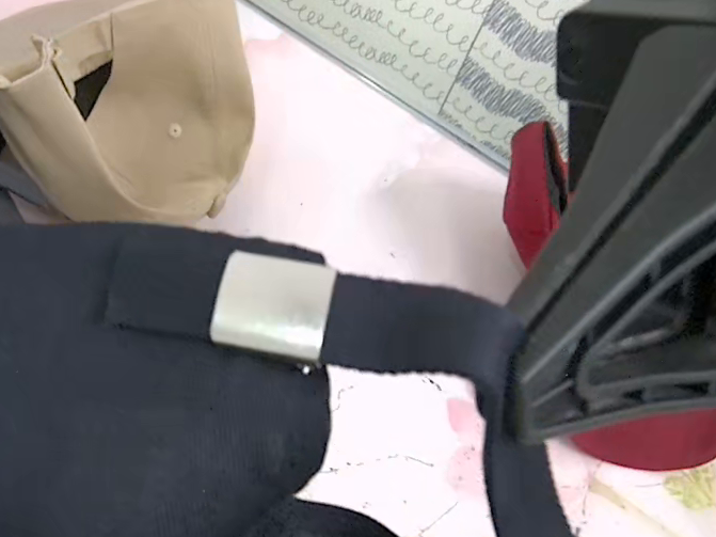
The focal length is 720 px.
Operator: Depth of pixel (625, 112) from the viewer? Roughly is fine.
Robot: It's 15cm away.
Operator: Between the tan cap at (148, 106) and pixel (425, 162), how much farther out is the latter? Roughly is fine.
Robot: About 15cm.
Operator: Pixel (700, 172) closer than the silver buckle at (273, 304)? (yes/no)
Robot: no
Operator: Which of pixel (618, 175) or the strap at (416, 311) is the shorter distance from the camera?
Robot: The strap at (416, 311) is closer to the camera.
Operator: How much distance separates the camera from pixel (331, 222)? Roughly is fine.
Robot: Its depth is about 53cm.
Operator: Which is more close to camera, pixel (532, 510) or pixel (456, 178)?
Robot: Pixel (532, 510) is closer to the camera.
